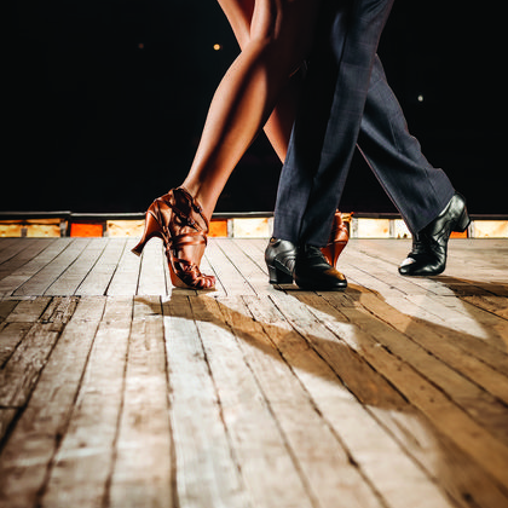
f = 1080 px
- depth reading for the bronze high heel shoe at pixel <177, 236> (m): 2.31
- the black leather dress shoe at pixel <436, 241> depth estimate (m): 2.64
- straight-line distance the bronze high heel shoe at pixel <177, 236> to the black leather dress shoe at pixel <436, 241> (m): 0.68
